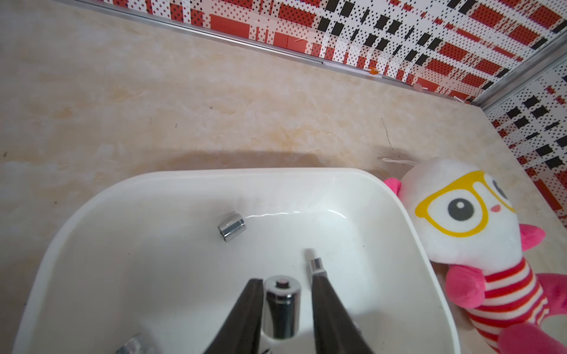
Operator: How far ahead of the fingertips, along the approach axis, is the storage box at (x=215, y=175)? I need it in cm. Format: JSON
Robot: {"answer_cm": 6.5}
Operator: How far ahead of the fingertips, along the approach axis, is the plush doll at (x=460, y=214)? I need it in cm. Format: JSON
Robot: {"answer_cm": 9.3}
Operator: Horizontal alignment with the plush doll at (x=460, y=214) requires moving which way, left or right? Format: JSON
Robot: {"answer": "right"}
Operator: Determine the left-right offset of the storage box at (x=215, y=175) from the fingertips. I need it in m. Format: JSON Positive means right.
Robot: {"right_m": -0.051}
